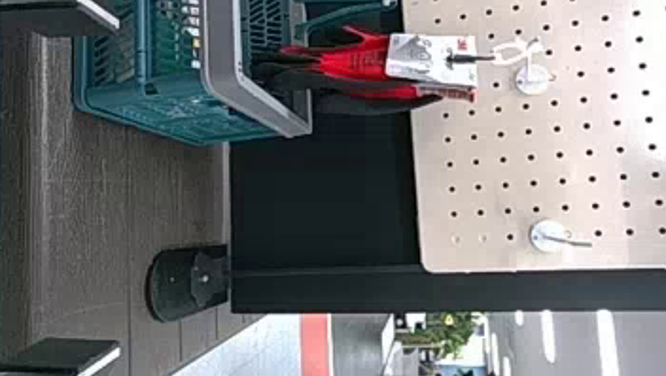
camera to point (262,286) longer than camera to point (638,152)?
Answer:
yes
Estimate the camera's range to point (123,161). Answer in inches. Roughly is fine. Tell me briefly.
Answer:
15 inches, roughly.
what is distance of point (277,375) to the camera
Answer in inches. Roughly is fine. Tell me briefly.
Answer:
Maybe 92 inches.
Tell me: point (532,339) or point (540,44), which is nearer the camera? Answer in a sentence.
Answer:
I'd say point (540,44).
Work out how far point (262,286) is from point (532,339). Answer in inches. Roughly is fine. Tell me briefly.
Answer:
About 137 inches.
Quick one: depth of point (543,239) (inches)? Roughly is fine. Tell me briefly.
Answer:
Estimated at 18 inches.
